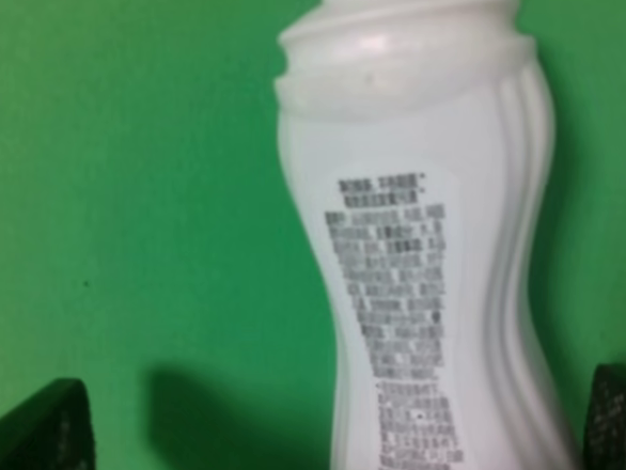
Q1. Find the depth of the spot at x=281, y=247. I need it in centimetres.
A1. 13.2

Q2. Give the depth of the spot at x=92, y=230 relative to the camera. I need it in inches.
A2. 5.2

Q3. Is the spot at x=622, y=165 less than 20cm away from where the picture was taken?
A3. Yes

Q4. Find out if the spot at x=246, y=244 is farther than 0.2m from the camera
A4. No

